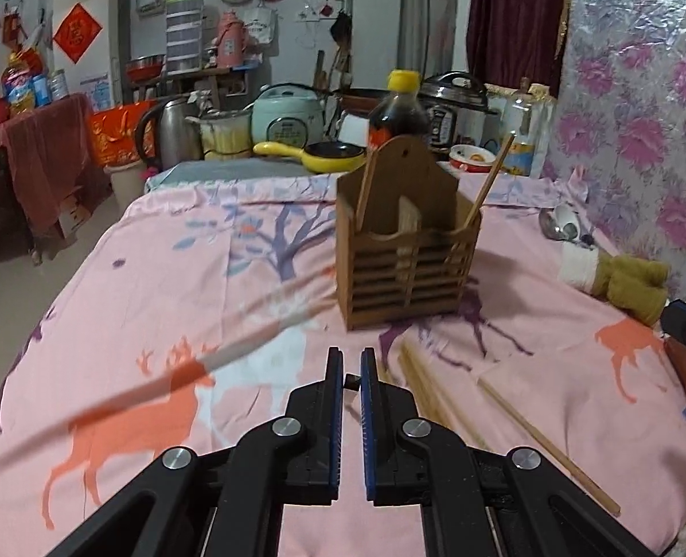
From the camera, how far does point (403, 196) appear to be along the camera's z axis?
374 millimetres

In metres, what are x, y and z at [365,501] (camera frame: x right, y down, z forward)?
(0.016, 0.173, 0.234)

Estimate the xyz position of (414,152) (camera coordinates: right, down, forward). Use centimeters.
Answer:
(7.6, -13.4, 35.4)

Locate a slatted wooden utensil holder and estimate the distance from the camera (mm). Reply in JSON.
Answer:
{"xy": [408, 253], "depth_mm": 355}

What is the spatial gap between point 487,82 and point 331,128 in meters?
0.574

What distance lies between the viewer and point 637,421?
0.263 meters

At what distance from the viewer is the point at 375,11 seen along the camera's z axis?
5.944 feet

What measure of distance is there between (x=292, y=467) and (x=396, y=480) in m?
0.023

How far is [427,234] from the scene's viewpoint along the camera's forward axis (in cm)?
34.5

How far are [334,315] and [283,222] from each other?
0.791ft

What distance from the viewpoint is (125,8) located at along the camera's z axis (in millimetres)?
1550

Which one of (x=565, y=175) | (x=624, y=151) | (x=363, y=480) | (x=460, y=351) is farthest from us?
(x=565, y=175)

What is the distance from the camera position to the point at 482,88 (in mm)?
946

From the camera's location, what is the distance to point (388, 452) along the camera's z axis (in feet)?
0.244

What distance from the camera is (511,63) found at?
2.824 feet

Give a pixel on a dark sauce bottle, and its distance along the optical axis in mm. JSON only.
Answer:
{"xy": [399, 109], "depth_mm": 351}

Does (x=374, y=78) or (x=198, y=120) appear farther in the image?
(x=374, y=78)

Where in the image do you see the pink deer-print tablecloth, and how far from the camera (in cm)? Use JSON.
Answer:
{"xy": [149, 293], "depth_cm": 42.0}

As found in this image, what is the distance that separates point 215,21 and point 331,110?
5.594ft

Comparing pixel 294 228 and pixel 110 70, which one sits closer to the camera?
pixel 294 228
